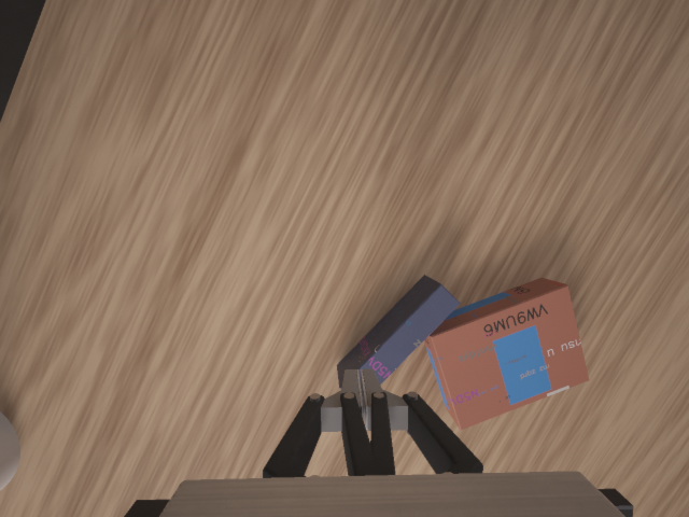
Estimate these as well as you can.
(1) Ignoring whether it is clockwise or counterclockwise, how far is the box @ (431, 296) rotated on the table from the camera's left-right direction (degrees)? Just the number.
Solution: 46
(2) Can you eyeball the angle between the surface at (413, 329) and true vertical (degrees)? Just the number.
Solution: 90
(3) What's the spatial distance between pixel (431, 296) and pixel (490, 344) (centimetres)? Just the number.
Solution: 6.0
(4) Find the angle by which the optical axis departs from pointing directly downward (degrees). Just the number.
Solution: 9
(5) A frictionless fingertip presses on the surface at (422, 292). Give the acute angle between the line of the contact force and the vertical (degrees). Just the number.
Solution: 90
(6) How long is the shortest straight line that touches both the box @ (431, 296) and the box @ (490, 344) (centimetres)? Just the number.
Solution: 0.5
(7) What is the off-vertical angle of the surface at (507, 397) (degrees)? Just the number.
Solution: 90
